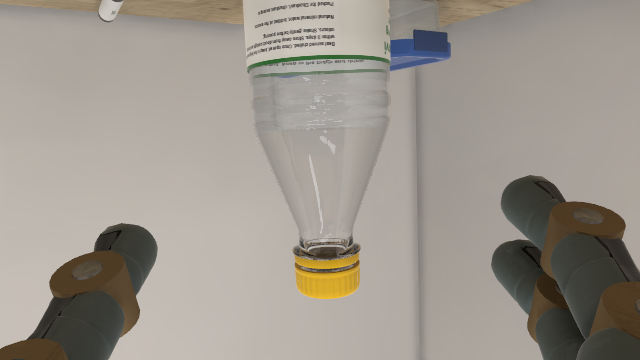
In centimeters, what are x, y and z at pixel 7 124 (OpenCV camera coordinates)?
(-34.3, -6.1, 47.5)

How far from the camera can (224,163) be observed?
1.990 feet

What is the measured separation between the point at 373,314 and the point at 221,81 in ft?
1.563

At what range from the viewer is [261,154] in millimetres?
634

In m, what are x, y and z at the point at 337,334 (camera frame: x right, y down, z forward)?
(0.030, 0.263, 0.735)

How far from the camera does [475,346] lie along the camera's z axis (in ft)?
2.369

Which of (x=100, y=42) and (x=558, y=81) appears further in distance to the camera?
(x=558, y=81)

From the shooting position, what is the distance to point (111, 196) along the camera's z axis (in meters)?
0.535

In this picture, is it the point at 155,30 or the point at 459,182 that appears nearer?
the point at 155,30

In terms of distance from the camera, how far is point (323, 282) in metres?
0.195

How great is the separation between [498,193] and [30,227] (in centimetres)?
62.2

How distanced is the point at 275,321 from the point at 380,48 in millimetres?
571

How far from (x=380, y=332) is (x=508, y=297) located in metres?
0.240

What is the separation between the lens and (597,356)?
6.0 centimetres

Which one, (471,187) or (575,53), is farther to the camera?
(471,187)

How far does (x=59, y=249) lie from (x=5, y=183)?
0.094 metres

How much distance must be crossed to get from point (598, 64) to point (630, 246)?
218 mm

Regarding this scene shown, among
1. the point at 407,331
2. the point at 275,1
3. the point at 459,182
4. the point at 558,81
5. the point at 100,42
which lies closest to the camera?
the point at 275,1

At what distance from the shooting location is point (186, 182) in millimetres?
581

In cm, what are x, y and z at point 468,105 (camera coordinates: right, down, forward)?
(23.5, -11.8, 68.4)

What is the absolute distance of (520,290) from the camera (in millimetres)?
106

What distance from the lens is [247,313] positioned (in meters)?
0.645

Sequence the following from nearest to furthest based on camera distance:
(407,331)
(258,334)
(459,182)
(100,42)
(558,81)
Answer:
(100,42) < (558,81) < (258,334) < (459,182) < (407,331)
